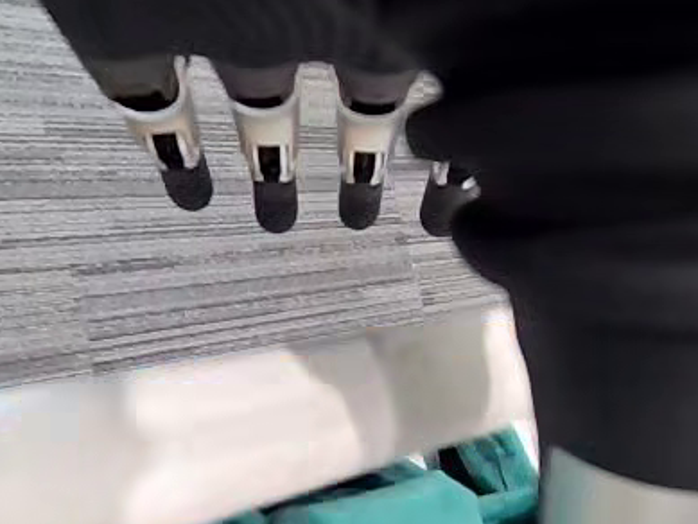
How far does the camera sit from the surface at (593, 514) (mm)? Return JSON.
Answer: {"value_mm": 62}
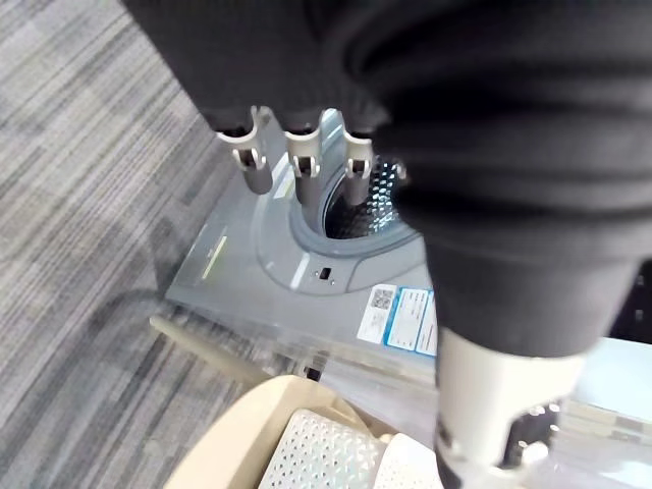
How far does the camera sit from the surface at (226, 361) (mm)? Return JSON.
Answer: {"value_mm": 447}
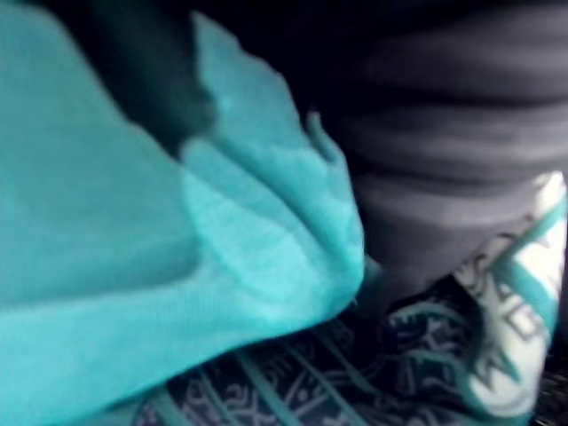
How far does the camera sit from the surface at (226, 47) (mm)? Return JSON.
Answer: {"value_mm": 75}
